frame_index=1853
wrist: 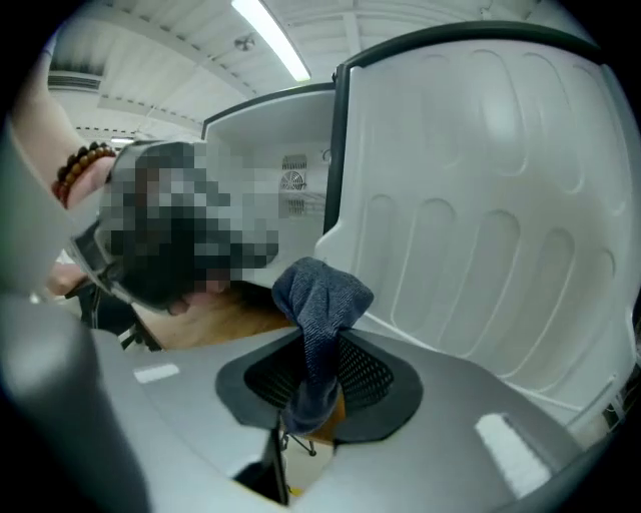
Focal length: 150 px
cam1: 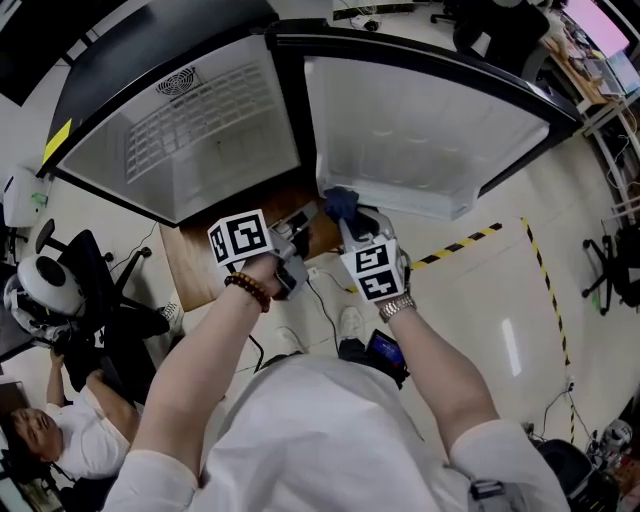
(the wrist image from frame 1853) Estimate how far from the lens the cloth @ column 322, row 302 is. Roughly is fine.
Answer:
10 cm.
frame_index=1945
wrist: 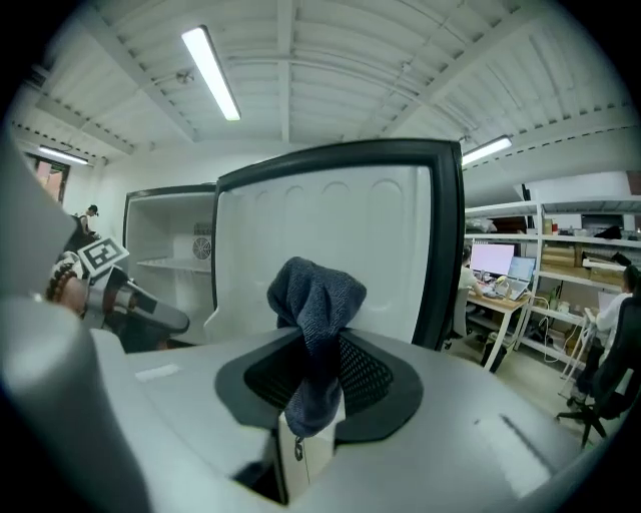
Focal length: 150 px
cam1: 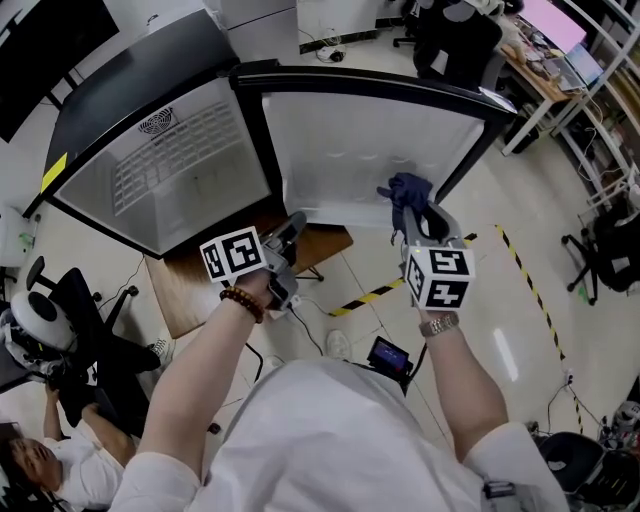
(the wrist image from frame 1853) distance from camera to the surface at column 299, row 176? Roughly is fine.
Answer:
46 cm.
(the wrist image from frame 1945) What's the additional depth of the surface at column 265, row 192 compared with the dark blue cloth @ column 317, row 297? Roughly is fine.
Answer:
12 cm.
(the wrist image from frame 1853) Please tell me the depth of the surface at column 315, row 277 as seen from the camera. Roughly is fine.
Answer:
11 cm.
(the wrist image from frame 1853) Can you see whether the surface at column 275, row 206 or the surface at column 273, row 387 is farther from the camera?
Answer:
The surface at column 275, row 206.
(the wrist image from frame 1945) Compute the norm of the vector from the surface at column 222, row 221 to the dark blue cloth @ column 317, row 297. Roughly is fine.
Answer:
26 cm.
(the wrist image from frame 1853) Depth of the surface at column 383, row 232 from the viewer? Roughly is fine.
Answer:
17 cm.
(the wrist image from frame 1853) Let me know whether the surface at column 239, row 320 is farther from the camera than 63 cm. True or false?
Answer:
False.
